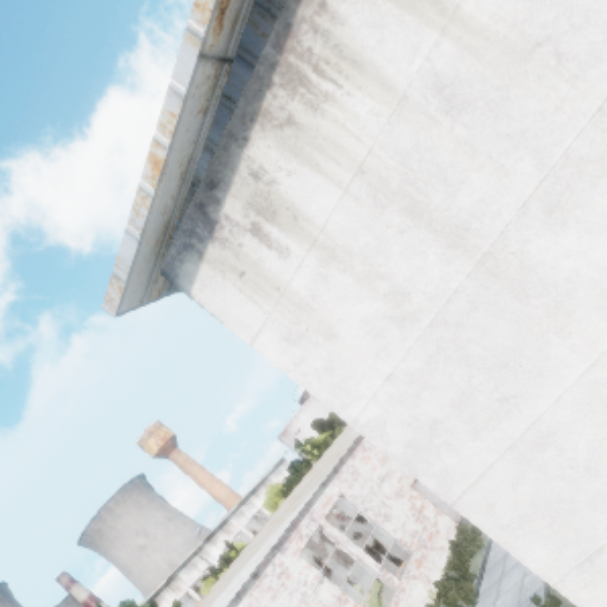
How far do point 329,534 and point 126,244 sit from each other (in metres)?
15.3

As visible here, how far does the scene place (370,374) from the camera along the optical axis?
659 centimetres

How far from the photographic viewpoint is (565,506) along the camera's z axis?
19.9 ft

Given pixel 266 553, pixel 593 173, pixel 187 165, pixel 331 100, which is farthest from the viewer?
pixel 266 553

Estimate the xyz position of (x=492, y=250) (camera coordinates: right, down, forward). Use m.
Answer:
(1.69, -0.44, 5.81)

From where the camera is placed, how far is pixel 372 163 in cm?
607

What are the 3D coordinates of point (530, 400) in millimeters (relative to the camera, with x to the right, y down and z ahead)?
(2156, 939, 5973)

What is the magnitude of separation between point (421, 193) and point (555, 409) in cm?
234

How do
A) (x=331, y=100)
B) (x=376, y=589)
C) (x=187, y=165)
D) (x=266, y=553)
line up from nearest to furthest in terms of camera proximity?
(x=331, y=100) < (x=187, y=165) < (x=266, y=553) < (x=376, y=589)

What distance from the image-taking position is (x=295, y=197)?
21.2ft

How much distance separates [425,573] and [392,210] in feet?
56.7

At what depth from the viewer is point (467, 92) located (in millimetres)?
5610

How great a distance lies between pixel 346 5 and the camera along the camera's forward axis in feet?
19.2

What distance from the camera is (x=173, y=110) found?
608 cm

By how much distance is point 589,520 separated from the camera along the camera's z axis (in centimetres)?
601

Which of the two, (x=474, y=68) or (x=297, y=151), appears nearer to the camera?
(x=474, y=68)

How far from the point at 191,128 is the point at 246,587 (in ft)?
44.0

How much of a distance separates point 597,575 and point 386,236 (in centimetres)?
398

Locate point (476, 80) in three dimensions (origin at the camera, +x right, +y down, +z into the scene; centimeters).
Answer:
(143, -178, 556)

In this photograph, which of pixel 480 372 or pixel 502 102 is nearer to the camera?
pixel 502 102

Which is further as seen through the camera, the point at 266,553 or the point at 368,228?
the point at 266,553

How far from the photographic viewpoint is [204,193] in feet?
22.5

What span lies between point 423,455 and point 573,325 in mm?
2005
